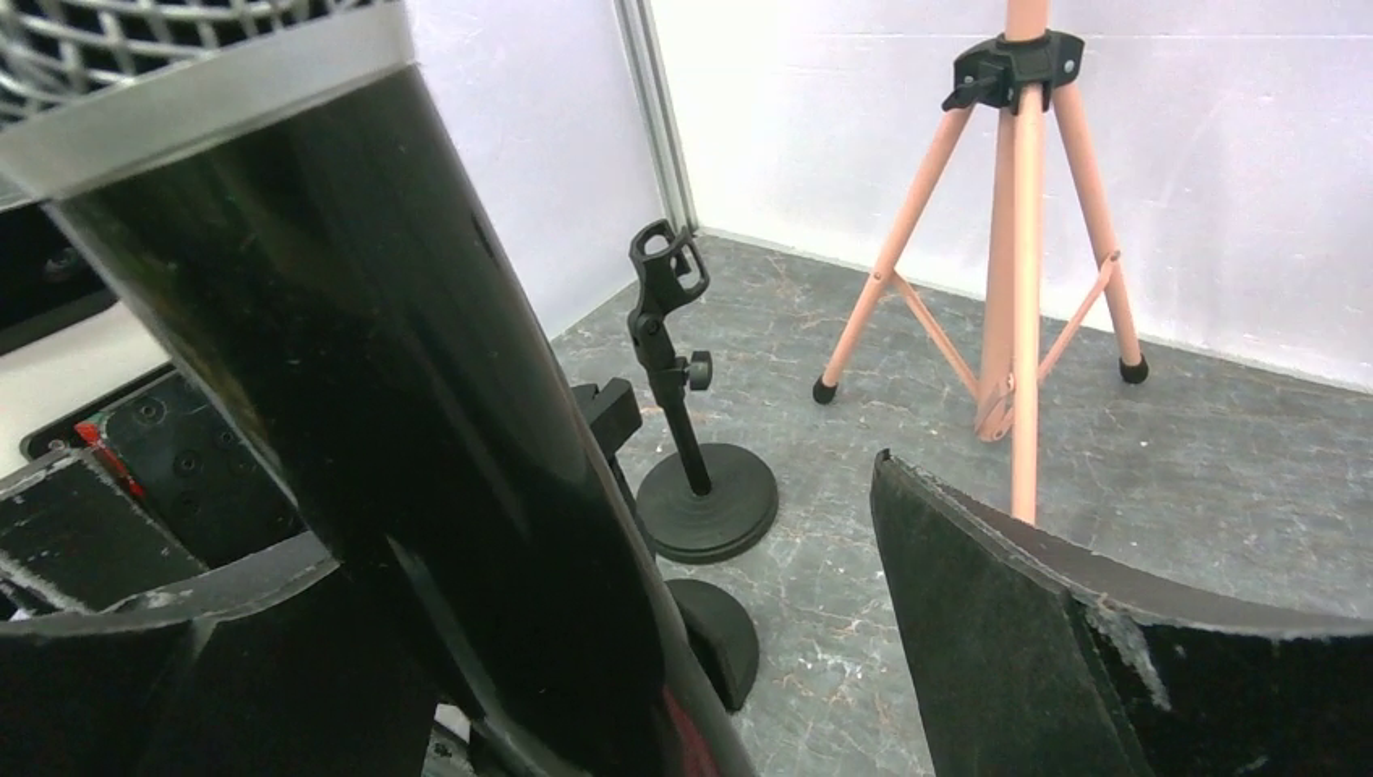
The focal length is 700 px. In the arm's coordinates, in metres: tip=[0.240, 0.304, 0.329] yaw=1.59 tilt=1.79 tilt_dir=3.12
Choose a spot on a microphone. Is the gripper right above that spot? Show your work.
Microphone: pixel (225, 144)
Going straight down, the gripper lands: below the picture
Offset right in the picture ≈ -0.021 m
Offset up in the picture ≈ -0.046 m (measured in the arm's xy plane; from this camera angle, the point appears above the landing spot)
Picture right, in the arm's axes = (cos(yaw), sin(yaw)) = (cos(1.59), sin(1.59)) = (-0.019, 1.000)
Picture up, in the arm's axes = (-sin(yaw), cos(yaw)) = (-1.000, -0.019)
Move = offset right × picture right + offset up × picture up = -0.021 × (-0.019, 1.000) + (-0.046) × (-1.000, -0.019) = (0.046, -0.020) m
Goal = tip + move = (0.240, 0.304) + (0.046, -0.020) = (0.286, 0.284) m
Length of the move = √(0.046² + (-0.020)²) = 0.050 m
Lined up (within 0.02 m)? 0.050 ≥ 0.02, so no
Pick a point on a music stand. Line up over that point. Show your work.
Music stand: pixel (1017, 72)
Going straight down, the gripper lands: below the picture
Offset right in the picture ≈ 0.164 m
Offset up in the picture ≈ 0.255 m
Picture right, in the arm's axes = (cos(yaw), sin(yaw)) = (cos(1.59), sin(1.59)) = (-0.019, 1.000)
Picture up, in the arm's axes = (-sin(yaw), cos(yaw)) = (-1.000, -0.019)
Move = offset right × picture right + offset up × picture up = 0.164 × (-0.019, 1.000) + 0.255 × (-1.000, -0.019) = (-0.258, 0.159) m
Goal = tip + move = (0.240, 0.304) + (-0.258, 0.159) = (-0.018, 0.463) m
Length of the move = √((-0.258)² + 0.159²) = 0.303 m
Lined up before the move (within 0.02 m)? 0.303 ≥ 0.02, so no
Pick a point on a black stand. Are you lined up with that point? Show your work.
Black stand: pixel (708, 492)
Going straight down, the gripper lands: below the picture
Offset right in the picture ≈ -0.042 m
Offset up in the picture ≈ 0.273 m
Picture right, in the arm's axes = (cos(yaw), sin(yaw)) = (cos(1.59), sin(1.59)) = (-0.019, 1.000)
Picture up, in the arm's axes = (-sin(yaw), cos(yaw)) = (-1.000, -0.019)
Move = offset right × picture right + offset up × picture up = -0.042 × (-0.019, 1.000) + 0.273 × (-1.000, -0.019) = (-0.272, -0.047) m
Goal = tip + move = (0.240, 0.304) + (-0.272, -0.047) = (-0.032, 0.257) m
Length of the move = √((-0.272)² + (-0.047)²) = 0.276 m
Lined up (within 0.02 m)? 0.276 ≥ 0.02, so no
